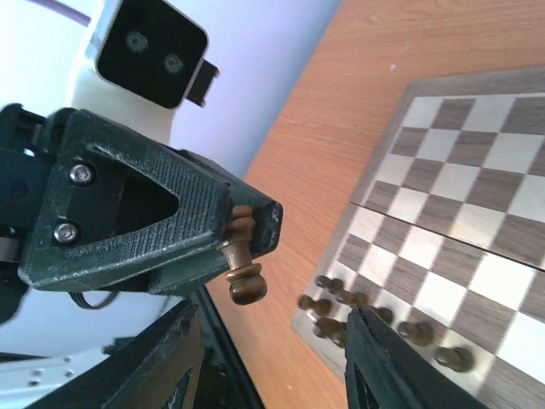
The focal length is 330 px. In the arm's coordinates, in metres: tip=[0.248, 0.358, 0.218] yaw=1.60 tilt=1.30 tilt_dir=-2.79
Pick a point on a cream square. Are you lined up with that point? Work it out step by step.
Cream square: pixel (502, 280)
Where the gripper would land if it went straight down: (277, 316)
Gap right in the image ≈ 0.015 m
Gap up in the image ≈ 0.059 m
Image right, in the arm's axes = (cos(yaw), sin(yaw)) = (cos(1.60), sin(1.60)) = (-0.029, 1.000)
Image up, in the arm's axes = (-sin(yaw), cos(yaw)) = (-1.000, -0.029)
Move = gap right · image right + gap up · image up = 0.015 · (-0.029, 1.000) + 0.059 · (-1.000, -0.029) = (-0.059, 0.013) m
Target = tip + move = (0.248, 0.358) + (-0.059, 0.013) = (0.189, 0.371) m
Distance to move = √((-0.059)² + 0.013²) = 0.060 m
Lined up (within 0.02 m)? 0.060 ≥ 0.02, so no
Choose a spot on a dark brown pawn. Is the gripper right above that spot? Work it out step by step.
Dark brown pawn: pixel (456, 358)
Where the gripper would land if it went straight down: (277, 316)
Gap right in the image ≈ -0.022 m (measured parallel to the ground, though from here the point appears right of the landing spot)
Gap up in the image ≈ 0.017 m (measured parallel to the ground, though from here the point appears below the landing spot)
Image right, in the arm's axes = (cos(yaw), sin(yaw)) = (cos(1.60), sin(1.60)) = (-0.029, 1.000)
Image up, in the arm's axes = (-sin(yaw), cos(yaw)) = (-1.000, -0.029)
Move = gap right · image right + gap up · image up = -0.022 · (-0.029, 1.000) + 0.017 · (-1.000, -0.029) = (-0.016, -0.022) m
Target = tip + move = (0.248, 0.358) + (-0.016, -0.022) = (0.232, 0.336) m
Distance to move = √((-0.016)² + (-0.022)²) = 0.027 m
Lined up (within 0.02 m)? 0.027 ≥ 0.02, so no
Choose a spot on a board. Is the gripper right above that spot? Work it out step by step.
Board: pixel (438, 238)
Where the gripper would land if it went straight down: (277, 316)
Gap right in the image ≈ -0.014 m (measured parallel to the ground, though from here the point appears right of the landing spot)
Gap up in the image ≈ 0.103 m
Image right, in the arm's axes = (cos(yaw), sin(yaw)) = (cos(1.60), sin(1.60)) = (-0.029, 1.000)
Image up, in the arm's axes = (-sin(yaw), cos(yaw)) = (-1.000, -0.029)
Move = gap right · image right + gap up · image up = -0.014 · (-0.029, 1.000) + 0.103 · (-1.000, -0.029) = (-0.103, -0.017) m
Target = tip + move = (0.248, 0.358) + (-0.103, -0.017) = (0.145, 0.341) m
Distance to move = √((-0.103)² + (-0.017)²) = 0.104 m
Lined up (within 0.02 m)? 0.104 ≥ 0.02, so no
